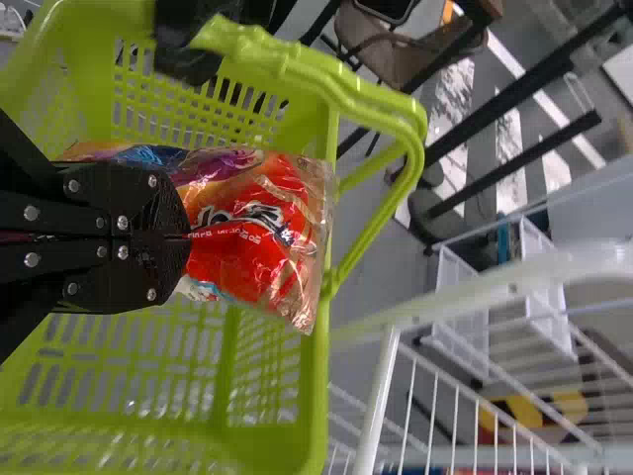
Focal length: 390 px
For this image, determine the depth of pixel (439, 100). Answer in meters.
Pixel (439, 100) sits about 2.884 meters away.
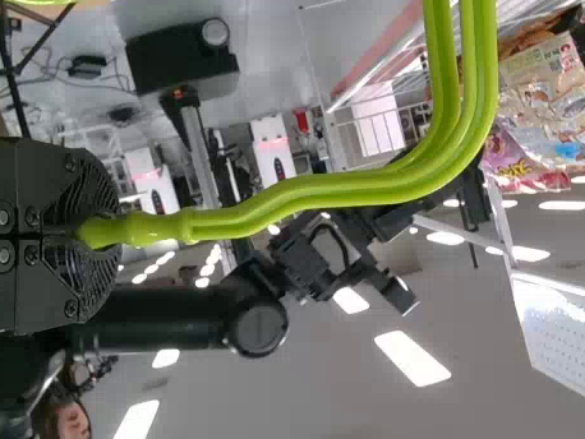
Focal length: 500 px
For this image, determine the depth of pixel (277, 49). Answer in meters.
Pixel (277, 49) sits about 3.913 meters away.
